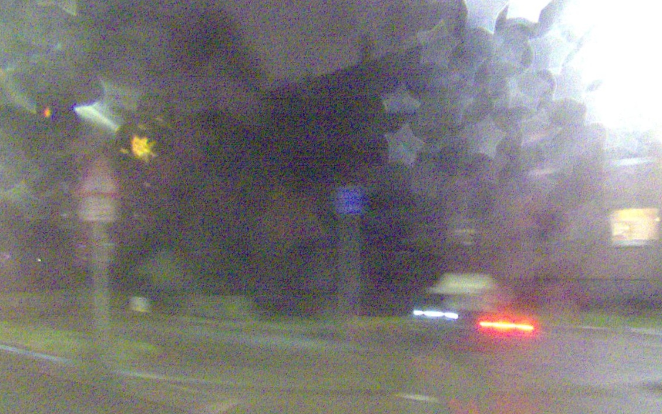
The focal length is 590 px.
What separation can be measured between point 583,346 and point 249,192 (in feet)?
27.7

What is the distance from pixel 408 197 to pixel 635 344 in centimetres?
643

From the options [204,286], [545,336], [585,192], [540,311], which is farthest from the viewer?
[585,192]

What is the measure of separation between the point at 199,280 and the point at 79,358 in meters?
8.04

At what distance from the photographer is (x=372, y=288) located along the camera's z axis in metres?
15.2

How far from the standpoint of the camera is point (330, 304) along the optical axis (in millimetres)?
15867

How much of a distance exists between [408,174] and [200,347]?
8.14 m

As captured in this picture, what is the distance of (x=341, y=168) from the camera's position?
1579 centimetres

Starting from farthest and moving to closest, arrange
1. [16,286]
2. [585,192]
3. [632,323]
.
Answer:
[16,286]
[585,192]
[632,323]

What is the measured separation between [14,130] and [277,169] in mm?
33282

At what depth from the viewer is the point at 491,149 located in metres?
23.8

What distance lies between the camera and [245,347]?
1110 cm

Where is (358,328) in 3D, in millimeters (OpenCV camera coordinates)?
(560, 2399, 11769)

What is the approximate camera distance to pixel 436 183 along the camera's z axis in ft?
52.2

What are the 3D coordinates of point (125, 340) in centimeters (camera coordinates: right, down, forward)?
(-458, 290, 1320)

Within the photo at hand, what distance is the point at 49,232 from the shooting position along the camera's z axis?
137 ft

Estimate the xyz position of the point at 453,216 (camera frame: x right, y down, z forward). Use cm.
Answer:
(327, 24, 1550)

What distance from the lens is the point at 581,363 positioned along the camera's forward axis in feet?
29.2

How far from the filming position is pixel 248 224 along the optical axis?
14353 millimetres

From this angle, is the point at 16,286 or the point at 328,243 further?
the point at 16,286

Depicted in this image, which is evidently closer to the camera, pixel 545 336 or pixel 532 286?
pixel 545 336

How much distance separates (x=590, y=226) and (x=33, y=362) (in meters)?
18.0

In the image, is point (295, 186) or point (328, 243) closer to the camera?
point (328, 243)
